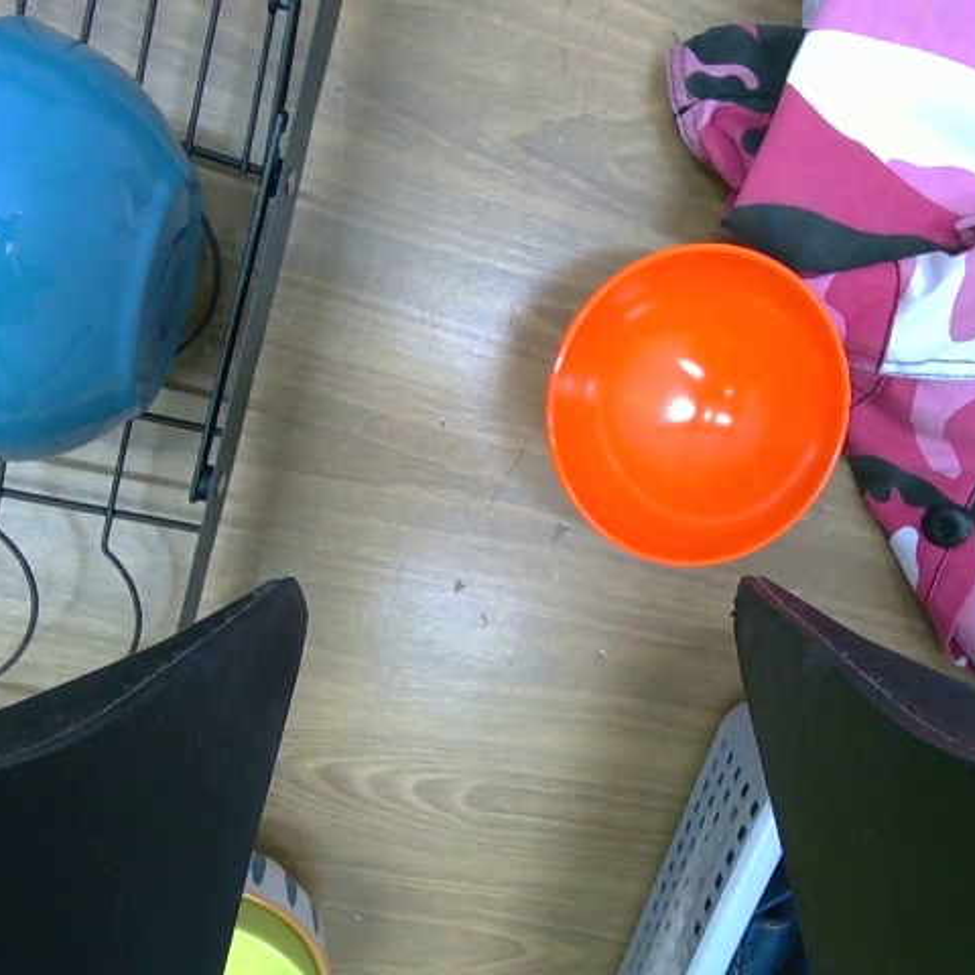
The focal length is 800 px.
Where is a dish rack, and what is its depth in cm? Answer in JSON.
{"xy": [17, 549], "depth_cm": 29.1}
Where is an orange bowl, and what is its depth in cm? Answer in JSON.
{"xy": [697, 397], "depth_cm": 30.4}
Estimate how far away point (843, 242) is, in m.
0.279
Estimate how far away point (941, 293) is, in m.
0.273
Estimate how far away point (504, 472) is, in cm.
32.6
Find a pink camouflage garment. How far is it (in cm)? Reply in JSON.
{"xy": [969, 171], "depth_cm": 28.4}
